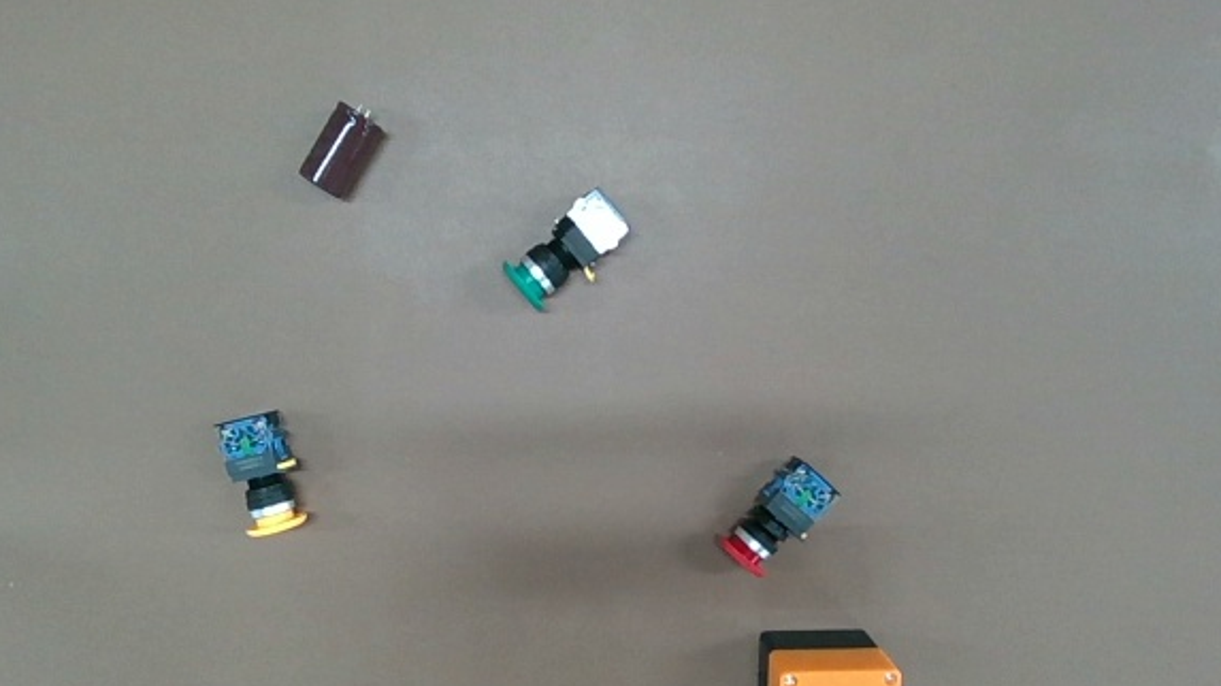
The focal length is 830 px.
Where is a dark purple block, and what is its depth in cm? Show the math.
Location: (350, 137)
Edges: (320, 188), (366, 111)
Apparent size = √((366 − 320)² + (188 − 111)²) = 90 px
True size ≈ 5.4 cm
Depth = focal length × true size ÷ apparent size = 830 × 5.4 ÷ 90 = 49.8 cm
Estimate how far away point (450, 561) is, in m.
0.57
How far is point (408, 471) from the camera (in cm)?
55.8
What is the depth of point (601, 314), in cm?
53.8
